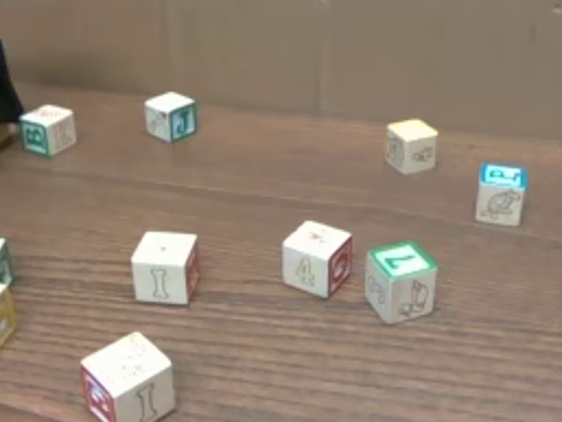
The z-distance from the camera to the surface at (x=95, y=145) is 23.2 in.
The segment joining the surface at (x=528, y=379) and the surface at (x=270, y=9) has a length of 15.2 in.
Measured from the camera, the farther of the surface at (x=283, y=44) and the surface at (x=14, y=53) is the surface at (x=14, y=53).
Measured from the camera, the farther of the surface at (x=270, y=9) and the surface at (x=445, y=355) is the surface at (x=270, y=9).
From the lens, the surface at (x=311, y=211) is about 19.6 in away.
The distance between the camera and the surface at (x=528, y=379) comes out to 14.0 in.
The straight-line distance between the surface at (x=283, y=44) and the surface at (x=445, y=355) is 13.5 in.
